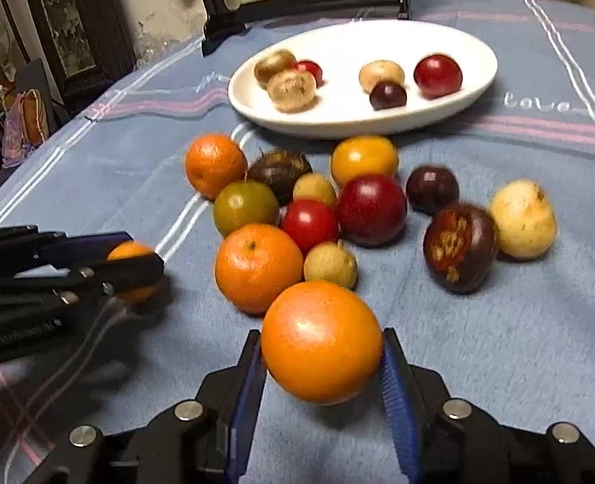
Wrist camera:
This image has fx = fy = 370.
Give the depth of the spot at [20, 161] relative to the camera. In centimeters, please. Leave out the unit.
165.2
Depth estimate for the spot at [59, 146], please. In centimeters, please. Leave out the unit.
43.7
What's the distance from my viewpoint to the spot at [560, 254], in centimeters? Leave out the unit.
16.2
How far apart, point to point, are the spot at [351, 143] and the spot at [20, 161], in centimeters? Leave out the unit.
220.5
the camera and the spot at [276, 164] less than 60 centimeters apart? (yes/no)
yes
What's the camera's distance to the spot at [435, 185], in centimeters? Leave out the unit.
19.4
